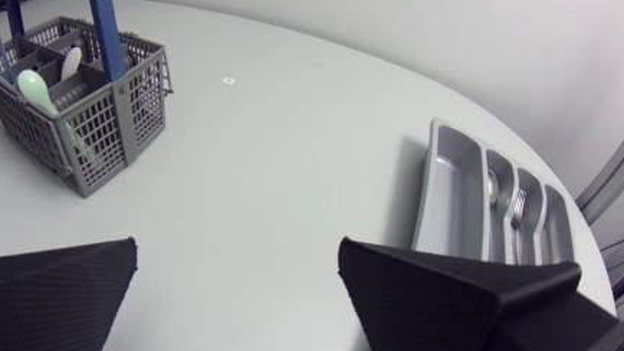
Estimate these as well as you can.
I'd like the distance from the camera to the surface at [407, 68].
approx. 69.2 centimeters
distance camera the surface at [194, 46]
approx. 53.6 centimeters
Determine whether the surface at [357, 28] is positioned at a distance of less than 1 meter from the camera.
yep
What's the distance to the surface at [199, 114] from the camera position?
approx. 41.5 centimeters
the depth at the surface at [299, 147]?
approx. 41.9 centimeters
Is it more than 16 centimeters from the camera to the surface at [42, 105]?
yep
